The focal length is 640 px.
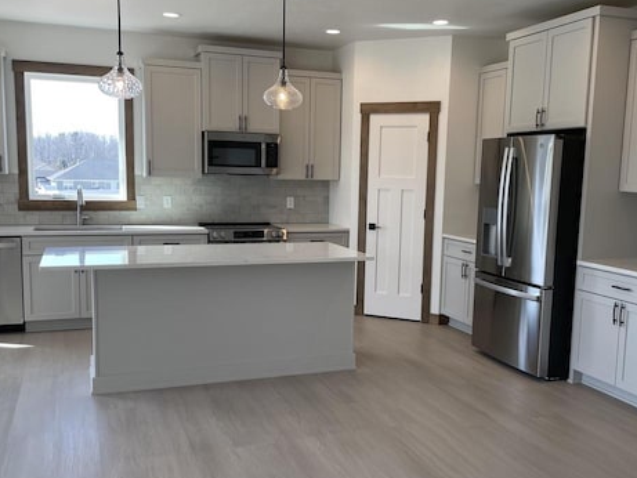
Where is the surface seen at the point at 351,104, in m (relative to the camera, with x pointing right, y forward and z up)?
(0.34, 6.53, 1.36)

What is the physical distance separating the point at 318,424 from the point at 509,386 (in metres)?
1.54

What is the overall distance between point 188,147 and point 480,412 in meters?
3.81

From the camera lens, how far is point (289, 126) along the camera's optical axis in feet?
21.9

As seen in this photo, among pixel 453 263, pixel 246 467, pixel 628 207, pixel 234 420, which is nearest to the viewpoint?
pixel 246 467

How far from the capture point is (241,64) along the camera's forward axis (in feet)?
20.9

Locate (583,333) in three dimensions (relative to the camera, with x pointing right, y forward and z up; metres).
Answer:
(1.86, 4.42, -0.66)

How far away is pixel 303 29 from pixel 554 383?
376 cm

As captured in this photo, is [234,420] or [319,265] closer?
[234,420]

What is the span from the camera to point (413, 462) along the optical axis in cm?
326

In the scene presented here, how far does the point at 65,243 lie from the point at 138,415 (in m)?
2.41

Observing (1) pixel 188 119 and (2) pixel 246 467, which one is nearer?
(2) pixel 246 467

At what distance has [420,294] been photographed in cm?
631

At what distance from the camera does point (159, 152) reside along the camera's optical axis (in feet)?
20.4

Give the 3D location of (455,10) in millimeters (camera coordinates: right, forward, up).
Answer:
(1073, 5035, 1789)

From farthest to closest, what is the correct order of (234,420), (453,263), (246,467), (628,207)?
(453,263) > (628,207) > (234,420) > (246,467)

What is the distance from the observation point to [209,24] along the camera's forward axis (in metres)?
5.81

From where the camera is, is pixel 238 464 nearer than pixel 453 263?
Yes

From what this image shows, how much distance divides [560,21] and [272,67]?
2897 mm

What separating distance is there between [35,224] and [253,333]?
9.30 ft

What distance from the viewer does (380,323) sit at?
20.4ft

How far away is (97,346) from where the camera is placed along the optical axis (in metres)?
4.19

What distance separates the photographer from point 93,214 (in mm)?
6308
